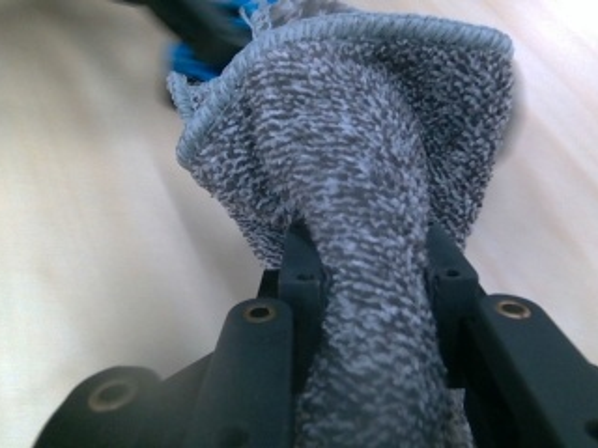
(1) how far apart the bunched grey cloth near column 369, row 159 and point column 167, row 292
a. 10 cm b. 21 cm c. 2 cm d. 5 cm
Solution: a
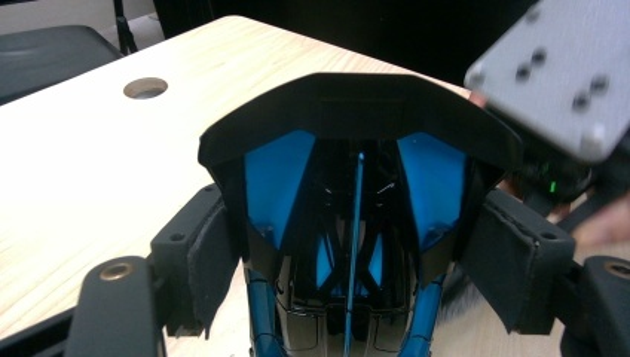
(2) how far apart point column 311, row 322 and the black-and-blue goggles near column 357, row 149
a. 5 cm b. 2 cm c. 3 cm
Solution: a
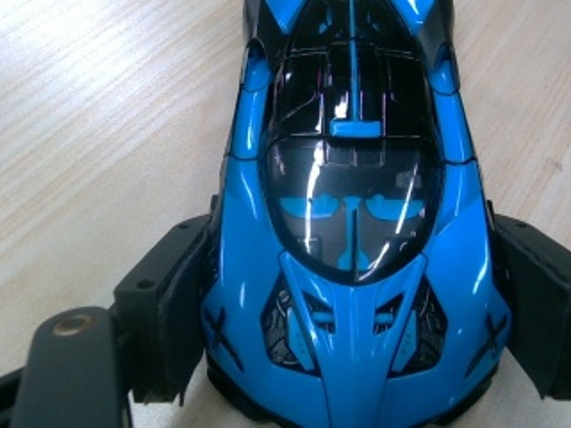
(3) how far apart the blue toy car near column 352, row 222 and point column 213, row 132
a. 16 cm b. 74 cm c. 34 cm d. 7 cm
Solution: d
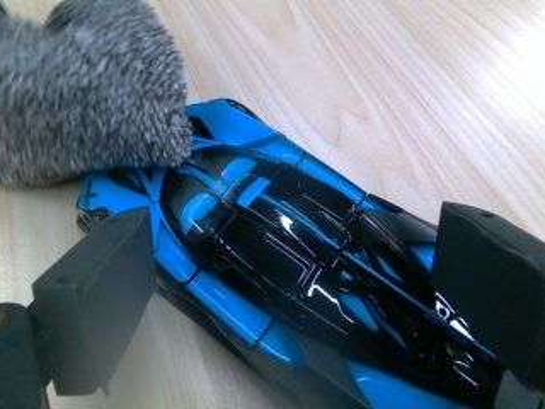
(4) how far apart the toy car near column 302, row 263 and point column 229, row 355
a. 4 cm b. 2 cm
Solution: a
